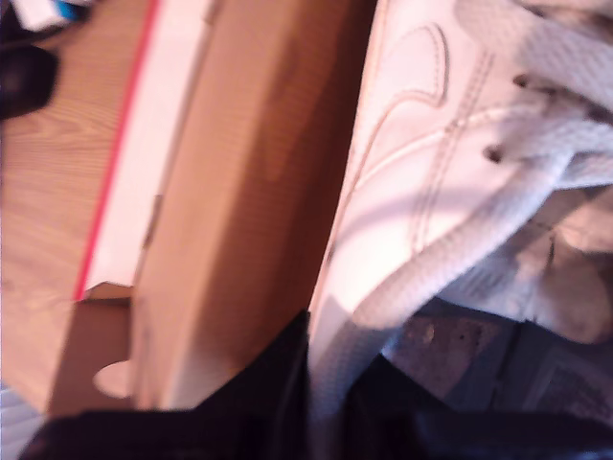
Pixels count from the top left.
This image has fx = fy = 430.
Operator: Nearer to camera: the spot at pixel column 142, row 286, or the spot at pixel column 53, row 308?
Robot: The spot at pixel column 142, row 286.
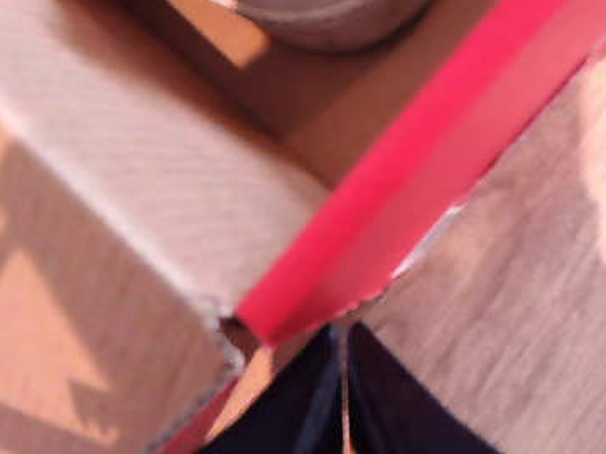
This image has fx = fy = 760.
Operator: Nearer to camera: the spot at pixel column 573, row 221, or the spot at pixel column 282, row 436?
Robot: The spot at pixel column 282, row 436.
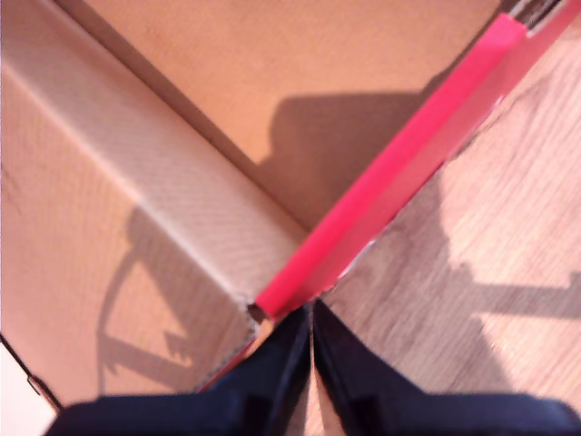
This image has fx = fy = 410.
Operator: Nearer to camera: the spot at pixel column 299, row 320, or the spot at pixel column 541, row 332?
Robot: The spot at pixel column 299, row 320.
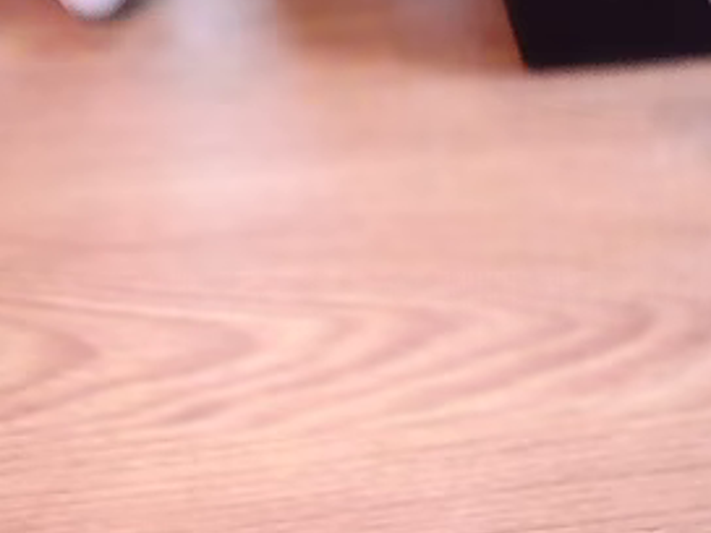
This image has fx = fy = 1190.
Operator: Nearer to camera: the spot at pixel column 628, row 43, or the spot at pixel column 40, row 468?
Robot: The spot at pixel column 40, row 468.
